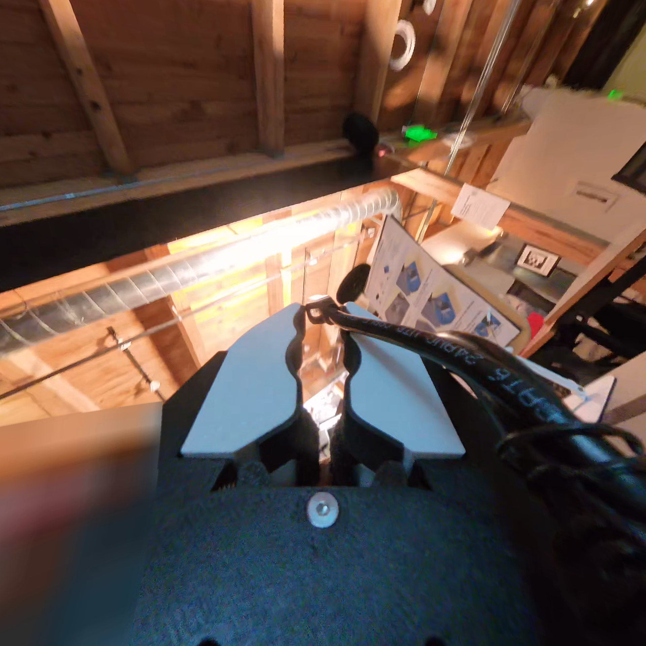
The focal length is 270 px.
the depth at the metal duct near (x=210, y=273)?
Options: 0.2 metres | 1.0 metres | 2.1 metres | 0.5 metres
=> 2.1 metres
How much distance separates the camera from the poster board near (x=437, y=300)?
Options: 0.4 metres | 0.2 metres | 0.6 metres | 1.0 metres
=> 0.6 metres
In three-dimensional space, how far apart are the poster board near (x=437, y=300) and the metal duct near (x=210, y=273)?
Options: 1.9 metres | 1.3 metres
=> 1.9 metres
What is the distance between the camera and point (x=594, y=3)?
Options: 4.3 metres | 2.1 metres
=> 4.3 metres
